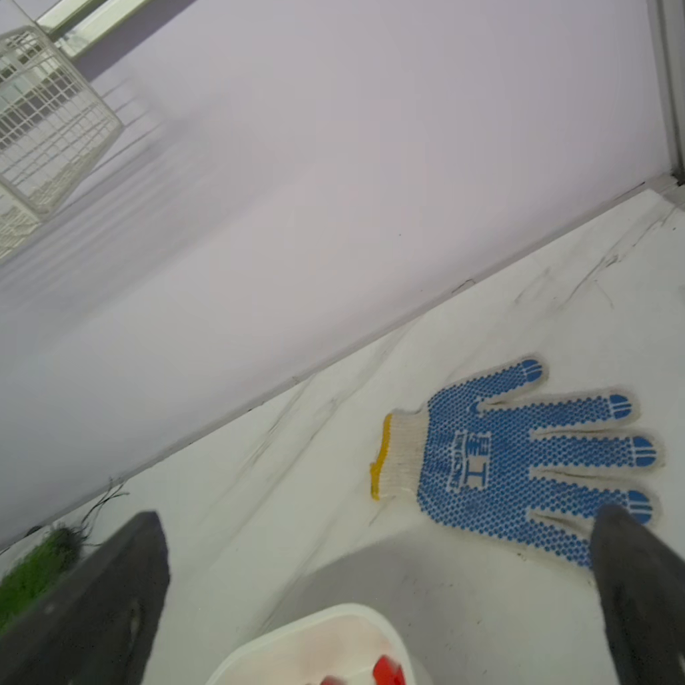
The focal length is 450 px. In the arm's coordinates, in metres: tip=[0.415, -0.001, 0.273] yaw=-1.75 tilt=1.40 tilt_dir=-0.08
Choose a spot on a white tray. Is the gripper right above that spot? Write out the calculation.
White tray: pixel (328, 614)
Going straight down, the gripper lands: below the picture
Gap right in the picture ≈ -0.138 m
Gap up in the picture ≈ 0.056 m
Picture right, in the arm's axes = (cos(yaw), sin(yaw)) = (cos(-1.75), sin(-1.75)) = (-0.178, -0.984)
Picture up, in the arm's axes = (-sin(yaw), cos(yaw)) = (0.984, -0.178)
Move = gap right × picture right + gap up × picture up = -0.138 × (-0.178, -0.984) + 0.056 × (0.984, -0.178) = (0.080, 0.126) m
Goal = tip + move = (0.415, -0.001) + (0.080, 0.126) = (0.495, 0.125) m
Distance to move = √(0.080² + 0.126²) = 0.149 m
Lined up (within 0.02 m)? 0.149 ≥ 0.02, so no
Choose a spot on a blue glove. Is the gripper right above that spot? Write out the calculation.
Blue glove: pixel (524, 462)
Going straight down, the gripper lands: below the picture
Gap right in the picture ≈ -0.009 m
Gap up in the picture ≈ 0.149 m
Picture right, in the arm's axes = (cos(yaw), sin(yaw)) = (cos(-1.75), sin(-1.75)) = (-0.178, -0.984)
Picture up, in the arm's axes = (-sin(yaw), cos(yaw)) = (0.984, -0.178)
Move = gap right × picture right + gap up × picture up = -0.009 × (-0.178, -0.984) + 0.149 × (0.984, -0.178) = (0.148, -0.018) m
Goal = tip + move = (0.415, -0.001) + (0.148, -0.018) = (0.563, -0.019) m
Distance to move = √(0.148² + (-0.018)²) = 0.149 m
Lined up (within 0.02 m)? 0.149 ≥ 0.02, so no
